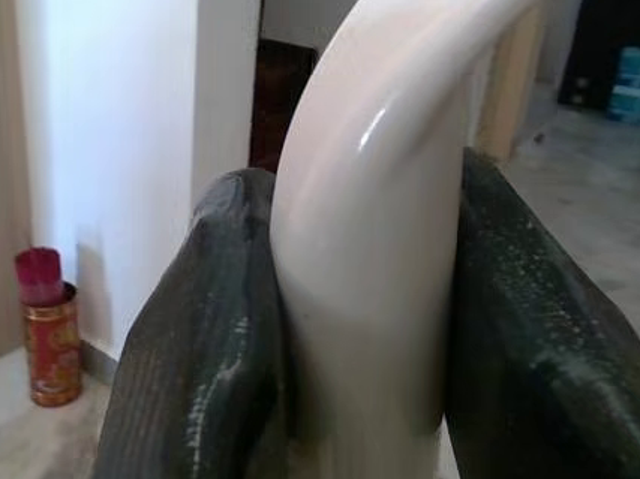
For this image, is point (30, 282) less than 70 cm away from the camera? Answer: no
